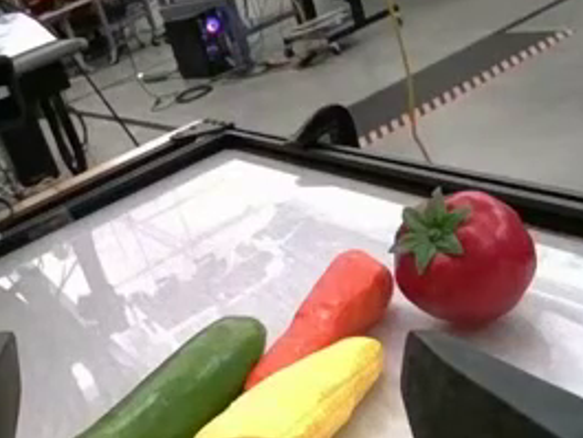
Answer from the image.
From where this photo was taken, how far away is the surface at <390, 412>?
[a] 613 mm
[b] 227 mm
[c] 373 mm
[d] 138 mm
c
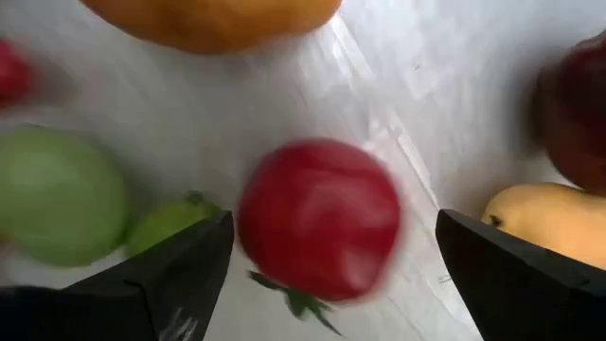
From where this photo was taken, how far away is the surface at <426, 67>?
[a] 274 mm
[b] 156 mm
b
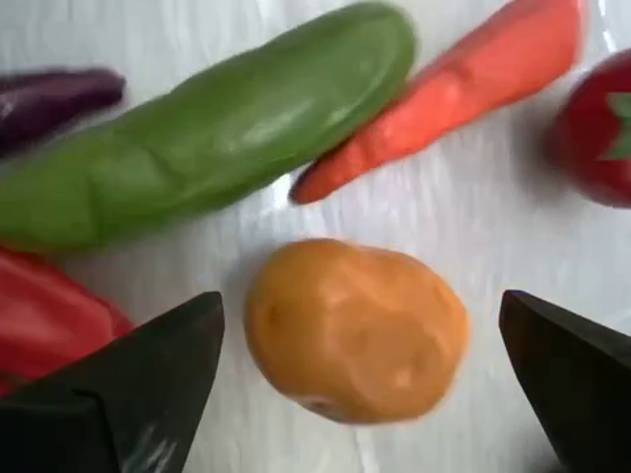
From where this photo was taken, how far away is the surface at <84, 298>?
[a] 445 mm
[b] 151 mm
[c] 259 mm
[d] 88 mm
b
